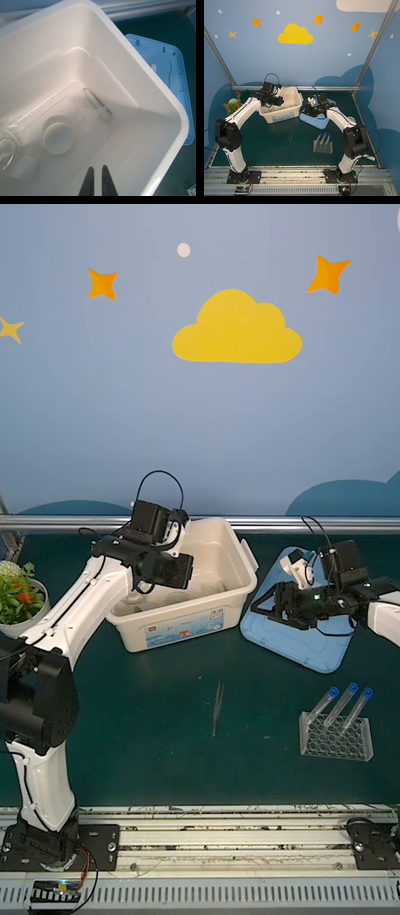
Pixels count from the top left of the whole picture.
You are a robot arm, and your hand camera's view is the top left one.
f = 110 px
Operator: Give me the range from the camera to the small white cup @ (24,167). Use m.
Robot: 0.203 m
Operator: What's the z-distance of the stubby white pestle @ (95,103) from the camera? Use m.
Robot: 0.294 m
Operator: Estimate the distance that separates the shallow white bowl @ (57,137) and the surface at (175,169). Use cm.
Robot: 35.1 cm
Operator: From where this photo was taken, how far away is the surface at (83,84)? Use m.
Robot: 0.304 m
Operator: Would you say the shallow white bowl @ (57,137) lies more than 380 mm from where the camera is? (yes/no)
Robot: no
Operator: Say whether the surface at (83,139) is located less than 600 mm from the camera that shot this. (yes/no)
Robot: yes
